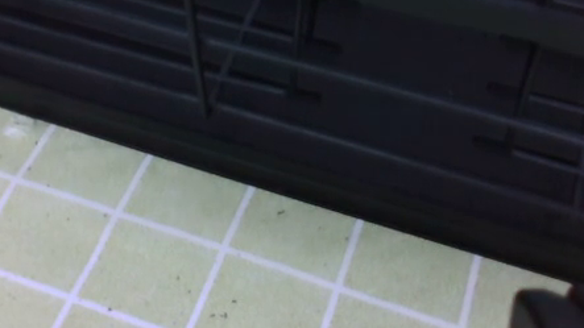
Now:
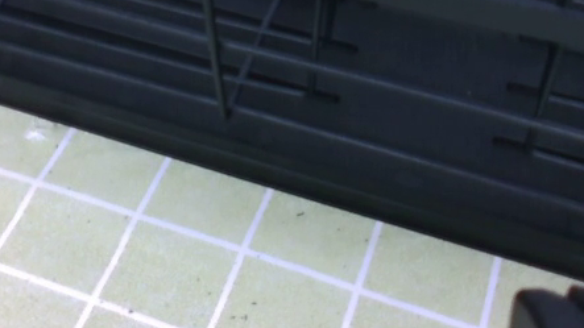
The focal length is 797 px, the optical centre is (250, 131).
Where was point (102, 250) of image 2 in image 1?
[81, 248]
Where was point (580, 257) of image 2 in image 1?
[559, 256]
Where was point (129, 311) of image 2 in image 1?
[109, 309]
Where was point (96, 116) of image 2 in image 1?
[77, 113]
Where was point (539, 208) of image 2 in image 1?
[519, 207]
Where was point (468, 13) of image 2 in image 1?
[448, 12]
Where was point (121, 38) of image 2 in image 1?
[103, 35]
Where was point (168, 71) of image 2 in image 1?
[149, 68]
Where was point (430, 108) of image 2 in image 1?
[411, 107]
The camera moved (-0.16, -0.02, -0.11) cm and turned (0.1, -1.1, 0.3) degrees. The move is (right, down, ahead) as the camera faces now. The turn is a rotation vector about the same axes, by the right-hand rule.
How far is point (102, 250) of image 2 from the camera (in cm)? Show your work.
In image 1: (81, 248)
Lens distortion: small
With the camera's turn undone = (81, 248) rotated by (-0.1, 1.1, -0.3) degrees = (98, 250)
Disparity in x = 98 - 102 = -4 px, too small to triangulate
Depth by eye ≈ 32.3 cm
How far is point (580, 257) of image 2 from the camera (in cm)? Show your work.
In image 1: (559, 256)
Lens distortion: small
With the camera's turn undone = (559, 256) rotated by (-0.1, 1.1, -0.3) degrees = (577, 257)
Disparity in x = 577 - 580 = -3 px, too small to triangulate
Depth by eye ≈ 29.9 cm
